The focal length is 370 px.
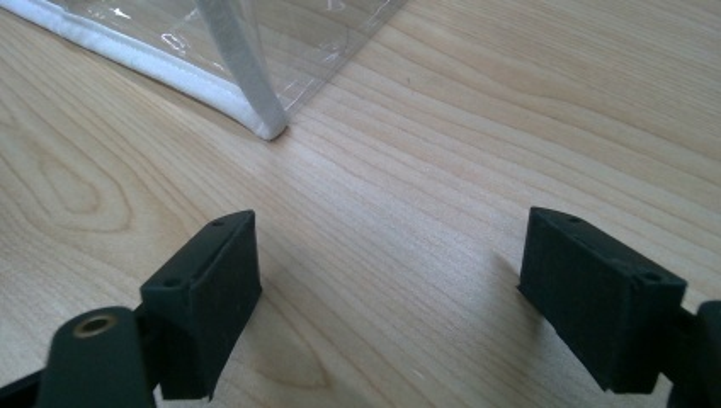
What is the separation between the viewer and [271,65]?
0.144 metres

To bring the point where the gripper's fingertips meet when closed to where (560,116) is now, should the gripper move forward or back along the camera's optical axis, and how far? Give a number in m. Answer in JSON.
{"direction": "forward", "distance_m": 0.021}

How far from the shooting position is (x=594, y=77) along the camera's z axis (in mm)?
143

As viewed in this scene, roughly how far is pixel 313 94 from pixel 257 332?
0.086m

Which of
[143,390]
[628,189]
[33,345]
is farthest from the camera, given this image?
[628,189]

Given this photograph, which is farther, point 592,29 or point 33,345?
point 592,29

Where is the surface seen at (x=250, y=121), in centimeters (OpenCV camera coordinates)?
(-3.7, -2.8, 12.5)

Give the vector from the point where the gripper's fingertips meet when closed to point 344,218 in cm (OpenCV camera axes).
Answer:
(-1.3, -0.4, 0.0)

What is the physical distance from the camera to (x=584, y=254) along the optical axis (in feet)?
0.227

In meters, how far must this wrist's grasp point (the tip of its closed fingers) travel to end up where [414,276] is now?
0.016

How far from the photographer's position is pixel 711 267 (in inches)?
4.16

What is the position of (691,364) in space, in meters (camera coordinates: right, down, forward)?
(0.051, 0.024, 0.056)

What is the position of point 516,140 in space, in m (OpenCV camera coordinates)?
(0.055, -0.022, 0.128)

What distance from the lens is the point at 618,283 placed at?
0.061 meters

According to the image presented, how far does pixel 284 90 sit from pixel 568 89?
4.23 inches

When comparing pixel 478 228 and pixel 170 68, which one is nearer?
pixel 478 228

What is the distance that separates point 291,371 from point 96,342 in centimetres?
5.0

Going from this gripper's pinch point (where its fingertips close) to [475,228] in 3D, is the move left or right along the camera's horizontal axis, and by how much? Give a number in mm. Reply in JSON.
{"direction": "right", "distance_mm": 26}

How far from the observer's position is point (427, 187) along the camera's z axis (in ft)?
0.387

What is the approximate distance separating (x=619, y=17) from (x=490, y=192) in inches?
4.55

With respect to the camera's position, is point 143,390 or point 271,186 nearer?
point 143,390

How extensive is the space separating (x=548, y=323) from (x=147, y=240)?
0.116m

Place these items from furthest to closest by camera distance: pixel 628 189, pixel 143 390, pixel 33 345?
pixel 628 189 > pixel 33 345 > pixel 143 390

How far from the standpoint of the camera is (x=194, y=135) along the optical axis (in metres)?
0.128

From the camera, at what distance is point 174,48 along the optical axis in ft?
0.490

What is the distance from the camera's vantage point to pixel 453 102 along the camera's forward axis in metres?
0.136

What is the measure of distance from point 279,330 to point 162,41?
130 mm
